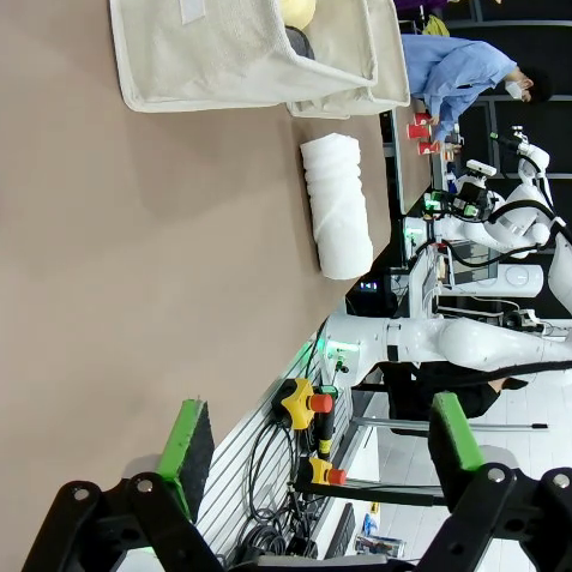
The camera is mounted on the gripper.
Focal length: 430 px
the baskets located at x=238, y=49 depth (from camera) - 25.1 cm
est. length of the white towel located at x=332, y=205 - 20.8 cm
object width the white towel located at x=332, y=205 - 7.8 cm
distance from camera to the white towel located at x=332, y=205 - 59.4 cm
